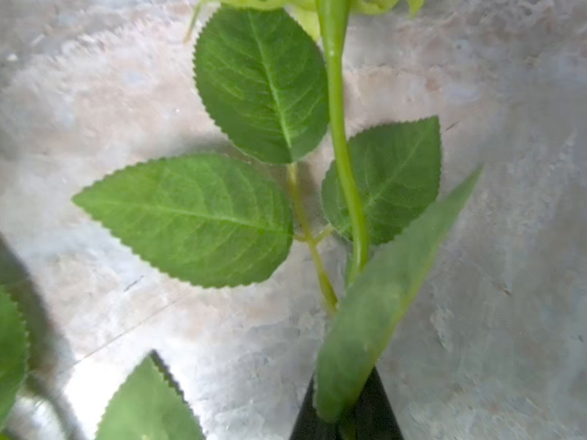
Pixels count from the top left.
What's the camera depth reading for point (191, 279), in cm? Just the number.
9.8
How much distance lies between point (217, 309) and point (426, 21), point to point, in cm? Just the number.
11.4
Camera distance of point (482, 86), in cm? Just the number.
10.3
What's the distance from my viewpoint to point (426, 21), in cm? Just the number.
10.1
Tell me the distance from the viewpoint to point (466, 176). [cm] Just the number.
10.4
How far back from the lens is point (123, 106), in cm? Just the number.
10.3
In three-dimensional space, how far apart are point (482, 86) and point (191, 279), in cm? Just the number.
11.4
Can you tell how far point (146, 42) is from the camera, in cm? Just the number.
10.3
